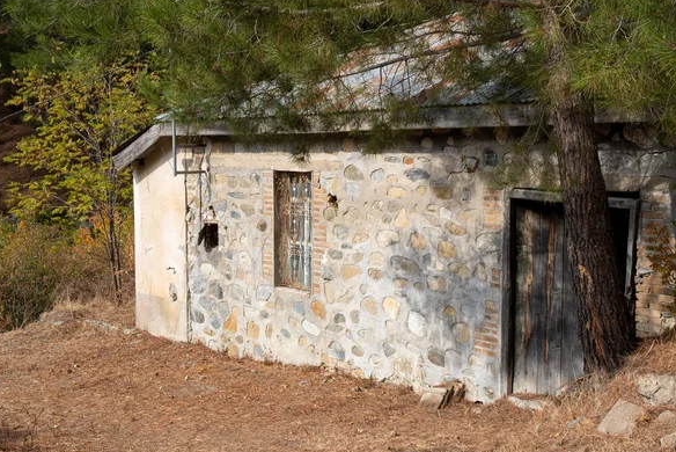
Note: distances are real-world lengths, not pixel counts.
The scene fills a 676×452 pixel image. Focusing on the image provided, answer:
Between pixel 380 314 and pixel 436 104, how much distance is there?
2.46 m

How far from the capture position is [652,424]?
18.5 feet

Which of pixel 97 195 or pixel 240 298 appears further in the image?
pixel 97 195

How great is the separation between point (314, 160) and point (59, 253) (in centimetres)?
795

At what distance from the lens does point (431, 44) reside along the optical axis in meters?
7.05

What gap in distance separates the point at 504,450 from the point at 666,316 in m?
1.72

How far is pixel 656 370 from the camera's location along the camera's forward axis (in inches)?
239

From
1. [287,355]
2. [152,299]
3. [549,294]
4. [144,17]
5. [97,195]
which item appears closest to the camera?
[144,17]

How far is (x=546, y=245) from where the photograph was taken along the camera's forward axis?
7604 millimetres

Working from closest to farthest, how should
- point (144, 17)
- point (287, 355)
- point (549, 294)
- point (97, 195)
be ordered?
point (144, 17) < point (549, 294) < point (287, 355) < point (97, 195)

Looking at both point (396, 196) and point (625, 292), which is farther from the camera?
point (396, 196)

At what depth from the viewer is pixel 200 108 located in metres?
6.99

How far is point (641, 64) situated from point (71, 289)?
11634 mm

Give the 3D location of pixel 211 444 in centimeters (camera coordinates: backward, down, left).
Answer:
(-730, 189, 110)

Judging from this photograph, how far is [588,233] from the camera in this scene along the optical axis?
623 centimetres

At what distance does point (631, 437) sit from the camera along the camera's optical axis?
5569 mm

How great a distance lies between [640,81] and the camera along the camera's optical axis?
4580mm

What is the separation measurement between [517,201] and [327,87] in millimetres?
2084

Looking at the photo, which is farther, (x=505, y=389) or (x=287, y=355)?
(x=287, y=355)

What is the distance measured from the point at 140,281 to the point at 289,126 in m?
5.57

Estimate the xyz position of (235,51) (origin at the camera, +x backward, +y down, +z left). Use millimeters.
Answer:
(-6334, -1306, 768)

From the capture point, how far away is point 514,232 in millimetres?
7667

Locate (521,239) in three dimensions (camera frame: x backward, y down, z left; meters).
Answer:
(-7.69, 0.12, -1.67)
